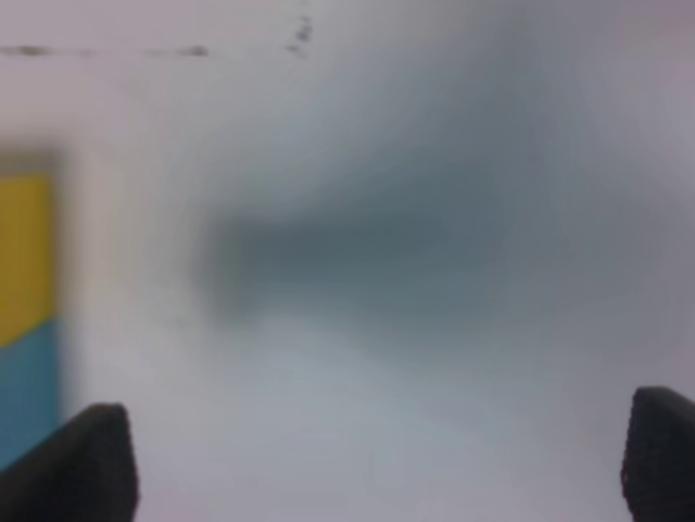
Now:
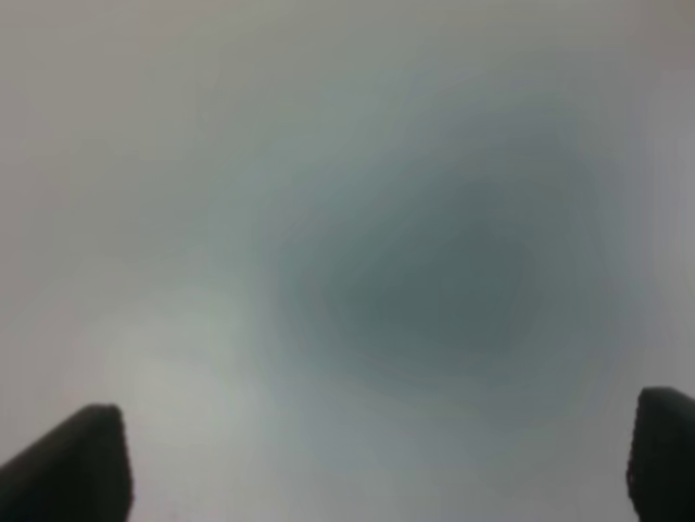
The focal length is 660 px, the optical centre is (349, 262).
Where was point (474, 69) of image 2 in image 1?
out of view
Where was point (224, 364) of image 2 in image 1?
out of view
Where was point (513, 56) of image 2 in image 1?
out of view
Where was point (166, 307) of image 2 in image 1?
out of view
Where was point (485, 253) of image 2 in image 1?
out of view
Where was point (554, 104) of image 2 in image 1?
out of view
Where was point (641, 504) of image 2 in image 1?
on the gripper
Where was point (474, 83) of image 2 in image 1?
out of view
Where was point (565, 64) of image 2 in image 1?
out of view
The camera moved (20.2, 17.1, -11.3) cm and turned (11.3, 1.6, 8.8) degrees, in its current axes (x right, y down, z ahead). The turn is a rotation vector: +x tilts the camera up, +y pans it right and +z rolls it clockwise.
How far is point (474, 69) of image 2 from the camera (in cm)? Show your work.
Match in image 1: out of view, so can't triangulate
Depth: about 30.6 cm
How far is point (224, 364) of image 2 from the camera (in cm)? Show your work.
Match in image 1: out of view, so can't triangulate
Depth: about 29.9 cm
